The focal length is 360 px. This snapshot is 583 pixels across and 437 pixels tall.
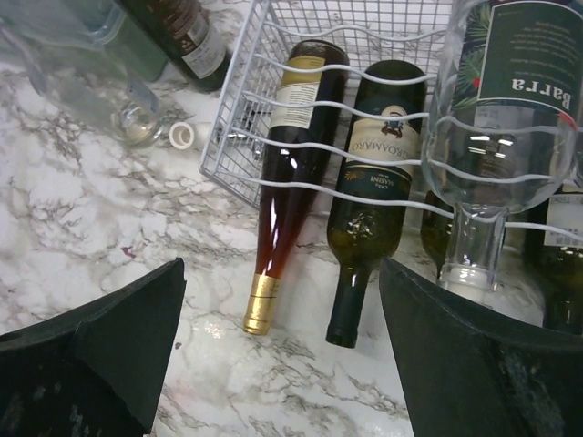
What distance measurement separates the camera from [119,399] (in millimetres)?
94

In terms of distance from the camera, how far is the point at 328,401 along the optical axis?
1.244ft

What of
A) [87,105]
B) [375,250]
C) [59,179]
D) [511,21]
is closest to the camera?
[511,21]

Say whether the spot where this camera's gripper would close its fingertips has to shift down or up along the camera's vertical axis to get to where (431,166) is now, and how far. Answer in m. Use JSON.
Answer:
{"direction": "up", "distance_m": 0.058}

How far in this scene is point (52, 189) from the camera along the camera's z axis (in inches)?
21.49

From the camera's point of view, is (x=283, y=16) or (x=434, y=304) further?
(x=283, y=16)

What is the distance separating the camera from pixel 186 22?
397 millimetres

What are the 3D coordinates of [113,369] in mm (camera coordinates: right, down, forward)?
(-47, 38, 91)

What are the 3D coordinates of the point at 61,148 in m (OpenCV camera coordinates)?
(-0.370, -0.115, 0.561)

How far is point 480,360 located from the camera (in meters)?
0.068

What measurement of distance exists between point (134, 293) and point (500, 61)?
0.239 m

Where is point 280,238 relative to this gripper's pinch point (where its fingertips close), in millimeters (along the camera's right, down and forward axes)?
(-9, -1, 227)

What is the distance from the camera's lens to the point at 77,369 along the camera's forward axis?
7.7cm

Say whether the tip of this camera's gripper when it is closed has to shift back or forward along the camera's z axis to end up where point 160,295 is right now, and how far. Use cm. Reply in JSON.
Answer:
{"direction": "back", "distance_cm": 2.6}

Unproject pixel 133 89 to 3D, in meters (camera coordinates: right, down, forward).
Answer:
(-0.202, -0.165, 0.445)

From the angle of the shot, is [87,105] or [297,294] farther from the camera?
[87,105]

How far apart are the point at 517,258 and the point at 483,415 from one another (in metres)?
0.351

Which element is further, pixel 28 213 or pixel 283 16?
pixel 28 213

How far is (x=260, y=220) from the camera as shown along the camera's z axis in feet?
1.278

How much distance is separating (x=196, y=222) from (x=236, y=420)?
242 mm

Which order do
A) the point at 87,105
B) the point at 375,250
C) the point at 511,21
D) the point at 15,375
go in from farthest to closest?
the point at 87,105
the point at 375,250
the point at 511,21
the point at 15,375

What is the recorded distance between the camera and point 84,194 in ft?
1.732

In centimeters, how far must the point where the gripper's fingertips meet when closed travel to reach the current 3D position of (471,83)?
17.6

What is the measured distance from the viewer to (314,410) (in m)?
0.381

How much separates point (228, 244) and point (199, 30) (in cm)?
25.7

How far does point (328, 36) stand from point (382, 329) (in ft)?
1.248

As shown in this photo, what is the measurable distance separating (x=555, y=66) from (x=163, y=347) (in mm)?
259
